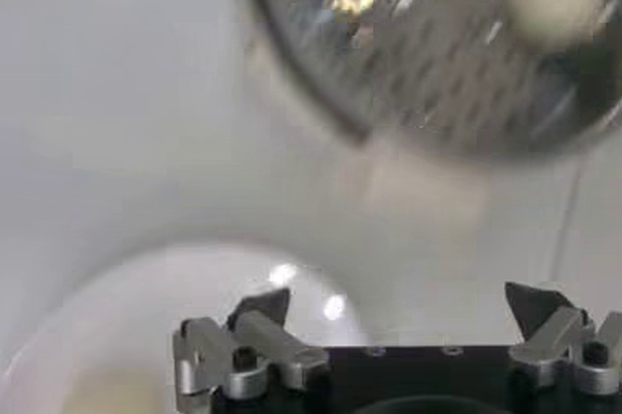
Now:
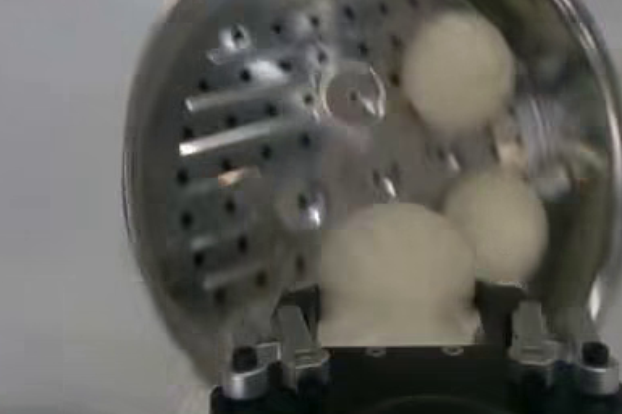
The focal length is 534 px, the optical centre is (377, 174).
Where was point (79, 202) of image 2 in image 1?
[191, 63]
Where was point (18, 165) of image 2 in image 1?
[133, 38]
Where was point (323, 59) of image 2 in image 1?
out of view
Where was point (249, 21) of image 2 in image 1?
out of view
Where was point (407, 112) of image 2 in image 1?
out of view
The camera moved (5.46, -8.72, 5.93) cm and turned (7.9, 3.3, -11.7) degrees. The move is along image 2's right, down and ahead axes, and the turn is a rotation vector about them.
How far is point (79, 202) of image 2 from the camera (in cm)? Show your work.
Same point in image 1: (191, 63)
Lens distortion: small
With the camera's turn undone = (191, 63) rotated by (-7.9, -3.3, 11.7) degrees = (180, 98)
Disparity in y = 98 − 202 = -104 px
Pixels from centre = 98 − 174 = -76 px
Depth = (focal length × move down − pixels from centre × move ahead) ÷ disparity = (534 × (-8.72) − (-76) × 5.93) ÷ (-104) = (-4656.48 − (-450.68)) ÷ (-104) = -4205.8 ÷ (-104) = 40.4 cm
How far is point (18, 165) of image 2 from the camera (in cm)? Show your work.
Same point in image 1: (133, 38)
Lens distortion: small
With the camera's turn undone = (133, 38) rotated by (-7.9, -3.3, 11.7) degrees = (129, 62)
Disparity in x = 129 − 18 = 111 px
Pixels from centre = 129 − 377 = -248 px
Depth = (focal length × move right − pixels from centre × move ahead) ÷ disparity = (534 × 5.46 − (-248) × 5.93) ÷ 111 = (2915.64 − (-1470.64)) ÷ 111 = 4386.28 ÷ 111 = 39.5 cm
